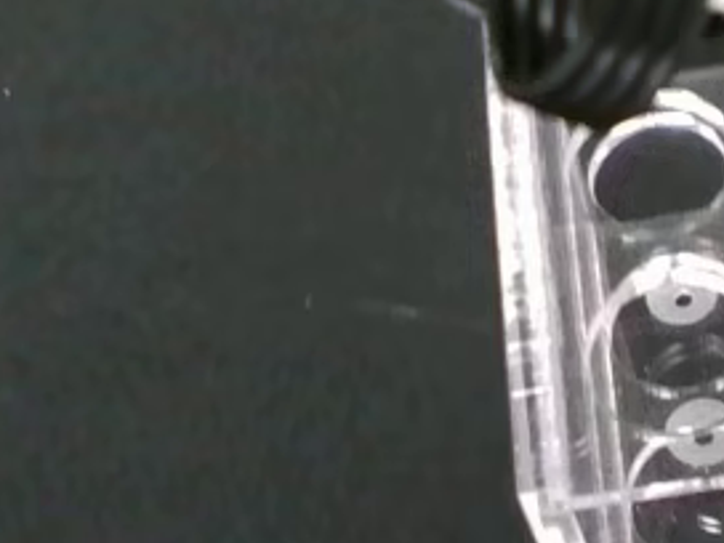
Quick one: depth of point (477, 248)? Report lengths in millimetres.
277 millimetres

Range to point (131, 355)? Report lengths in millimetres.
282 millimetres

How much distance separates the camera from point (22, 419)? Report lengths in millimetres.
280 millimetres

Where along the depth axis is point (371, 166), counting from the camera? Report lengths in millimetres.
292 millimetres

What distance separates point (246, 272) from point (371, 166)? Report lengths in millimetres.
29 millimetres

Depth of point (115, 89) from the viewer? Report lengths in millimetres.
317 millimetres

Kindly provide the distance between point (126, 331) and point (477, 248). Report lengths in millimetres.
62 millimetres

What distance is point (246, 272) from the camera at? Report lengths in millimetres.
286 millimetres

